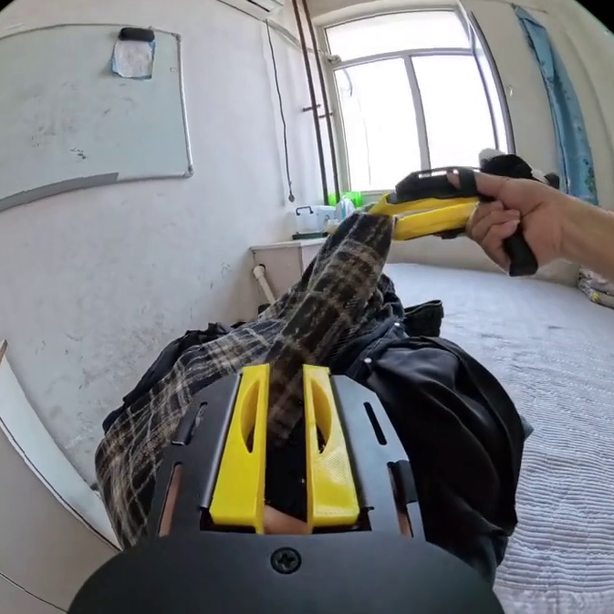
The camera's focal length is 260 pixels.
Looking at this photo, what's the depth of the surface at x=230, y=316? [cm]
around 163.2 centimetres

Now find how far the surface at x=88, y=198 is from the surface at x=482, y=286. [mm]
around 2260 millimetres

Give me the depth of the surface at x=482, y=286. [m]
around 1.391 metres

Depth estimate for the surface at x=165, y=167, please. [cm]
around 128.5 centimetres

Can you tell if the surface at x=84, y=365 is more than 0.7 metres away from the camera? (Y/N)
Y

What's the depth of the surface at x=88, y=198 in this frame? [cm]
around 98.9 centimetres

